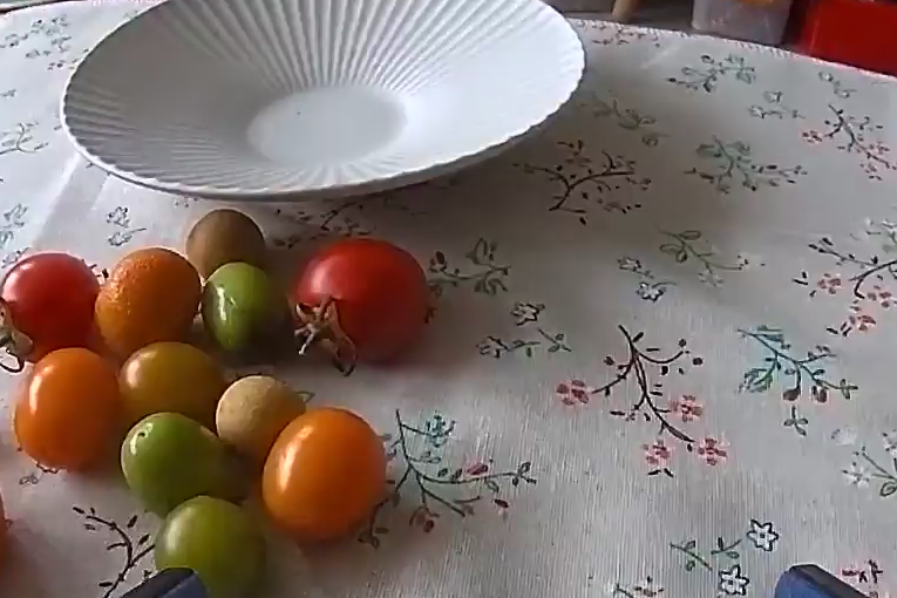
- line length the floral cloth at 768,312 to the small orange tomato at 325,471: 17 centimetres.
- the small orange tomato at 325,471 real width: 3 centimetres.
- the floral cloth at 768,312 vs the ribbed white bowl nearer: The floral cloth.
